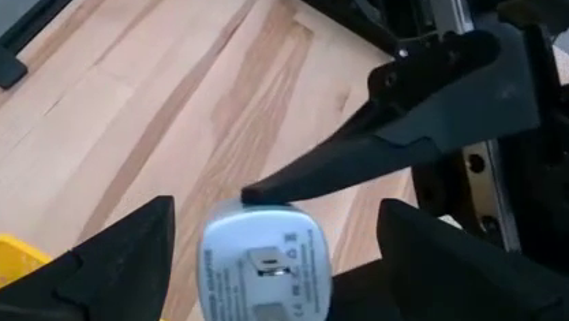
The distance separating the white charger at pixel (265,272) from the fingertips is 2.0cm.
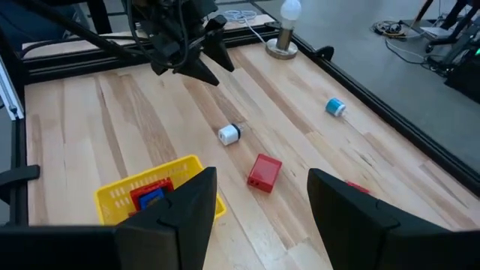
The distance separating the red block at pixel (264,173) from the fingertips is 31.5cm.
